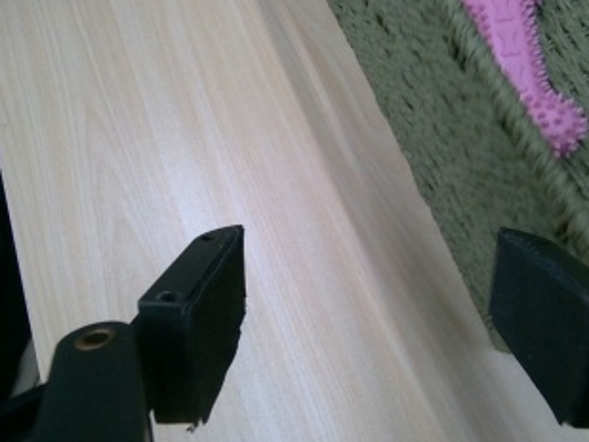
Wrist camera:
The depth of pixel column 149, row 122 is 27 centimeters.
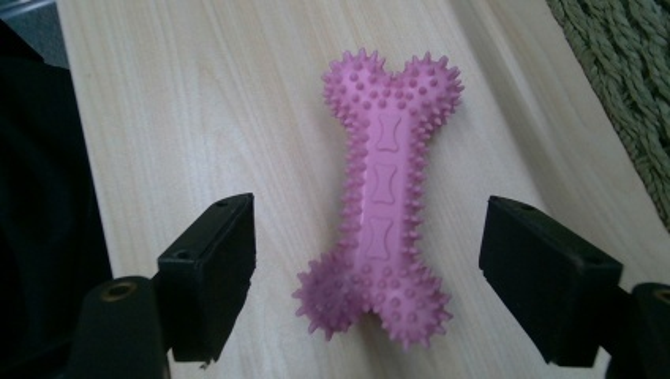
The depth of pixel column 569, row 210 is 15 centimeters.
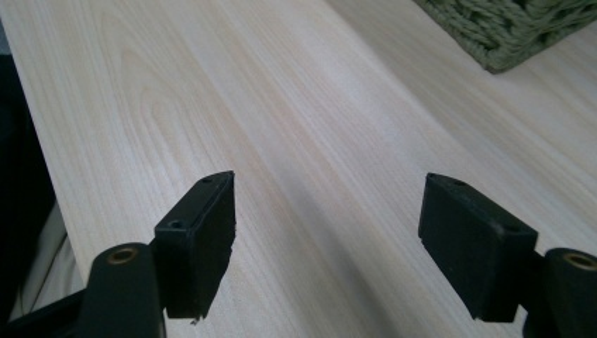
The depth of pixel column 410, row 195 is 15 centimeters.
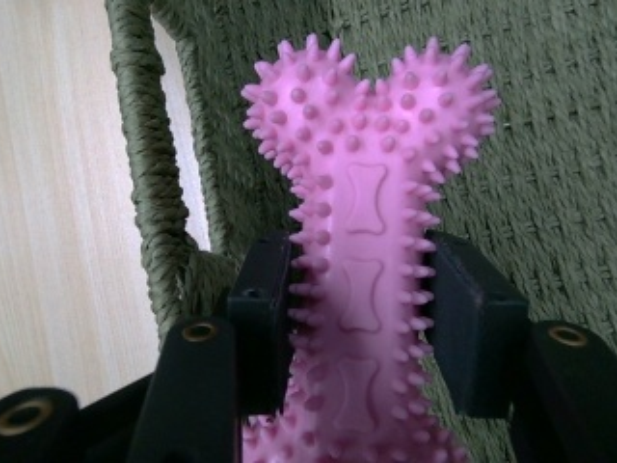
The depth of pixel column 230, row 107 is 20 centimeters.
